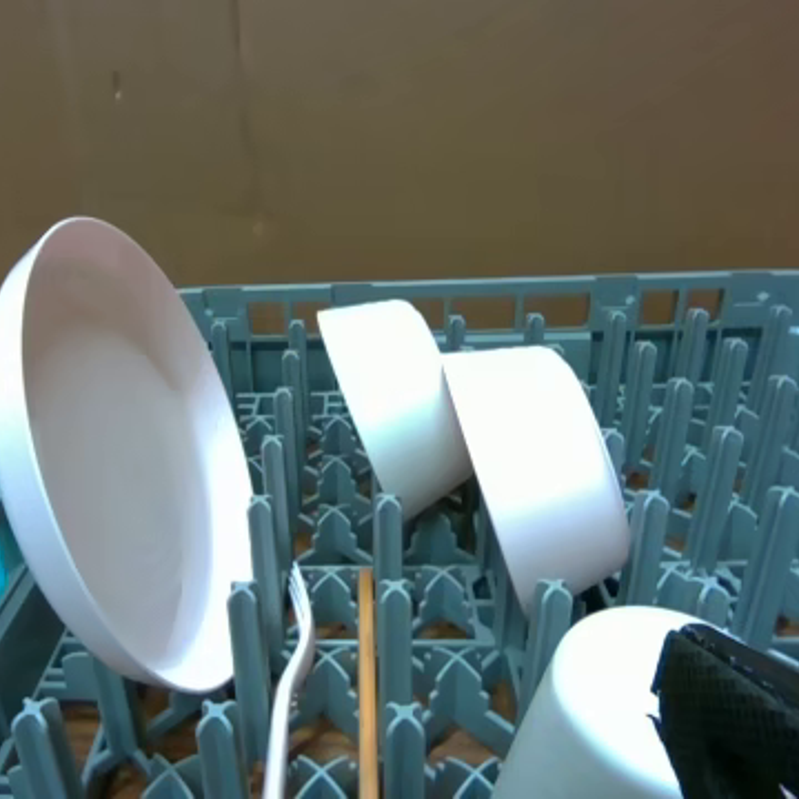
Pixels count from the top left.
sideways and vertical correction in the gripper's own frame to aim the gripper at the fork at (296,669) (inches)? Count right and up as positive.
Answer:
(-0.4, -5.3)
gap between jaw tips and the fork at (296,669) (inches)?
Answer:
7.4
